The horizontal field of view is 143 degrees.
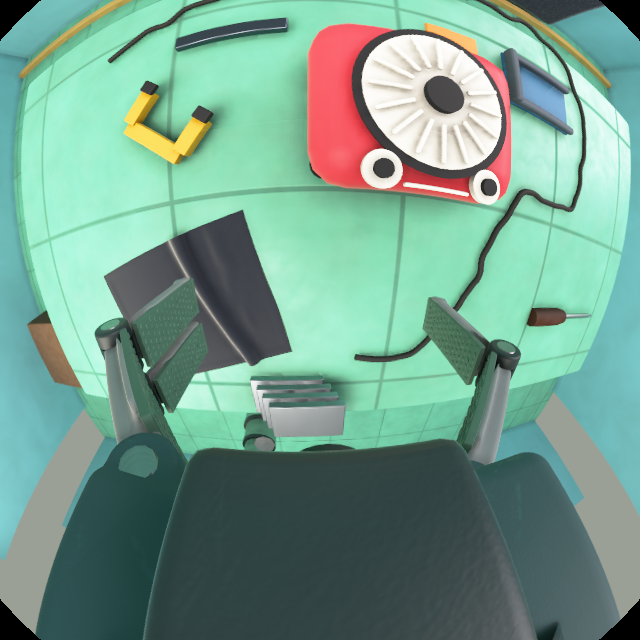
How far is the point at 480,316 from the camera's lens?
0.374 metres

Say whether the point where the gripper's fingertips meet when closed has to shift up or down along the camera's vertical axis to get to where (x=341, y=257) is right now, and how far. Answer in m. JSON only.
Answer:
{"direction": "up", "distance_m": 0.077}

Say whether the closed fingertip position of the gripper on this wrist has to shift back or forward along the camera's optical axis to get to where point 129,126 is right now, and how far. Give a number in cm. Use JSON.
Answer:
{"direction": "forward", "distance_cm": 1.9}

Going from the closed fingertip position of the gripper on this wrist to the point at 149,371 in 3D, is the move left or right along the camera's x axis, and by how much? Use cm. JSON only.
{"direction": "left", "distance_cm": 9.3}

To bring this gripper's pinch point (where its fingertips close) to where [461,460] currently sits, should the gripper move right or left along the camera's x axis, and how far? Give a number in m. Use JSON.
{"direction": "right", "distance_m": 0.019}

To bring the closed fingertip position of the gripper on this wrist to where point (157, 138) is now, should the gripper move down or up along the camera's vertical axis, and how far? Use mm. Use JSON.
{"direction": "up", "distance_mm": 218}

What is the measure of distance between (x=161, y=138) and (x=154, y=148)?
15 mm

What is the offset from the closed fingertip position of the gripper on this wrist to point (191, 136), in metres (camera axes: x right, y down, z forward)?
(-0.143, -0.208, 0.040)

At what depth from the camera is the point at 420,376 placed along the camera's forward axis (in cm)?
42.6

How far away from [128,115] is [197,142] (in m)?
0.119

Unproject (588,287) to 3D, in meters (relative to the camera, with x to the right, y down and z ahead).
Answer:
(0.624, -0.076, 0.355)

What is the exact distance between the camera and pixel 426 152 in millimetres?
179

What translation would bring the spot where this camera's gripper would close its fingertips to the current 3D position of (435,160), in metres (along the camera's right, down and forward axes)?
(0.108, -0.139, 0.007)

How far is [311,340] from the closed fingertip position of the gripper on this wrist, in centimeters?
20.7

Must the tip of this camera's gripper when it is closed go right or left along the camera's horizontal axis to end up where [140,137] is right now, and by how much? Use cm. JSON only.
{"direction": "left", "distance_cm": 22.1}

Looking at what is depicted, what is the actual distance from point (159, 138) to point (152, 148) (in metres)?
0.015

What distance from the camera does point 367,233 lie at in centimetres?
30.9

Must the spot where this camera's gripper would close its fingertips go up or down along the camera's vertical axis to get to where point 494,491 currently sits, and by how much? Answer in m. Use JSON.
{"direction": "down", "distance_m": 0.036}

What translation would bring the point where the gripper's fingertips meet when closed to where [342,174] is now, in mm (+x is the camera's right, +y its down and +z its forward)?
(25, -131, 34)

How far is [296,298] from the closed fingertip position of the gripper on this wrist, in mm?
175
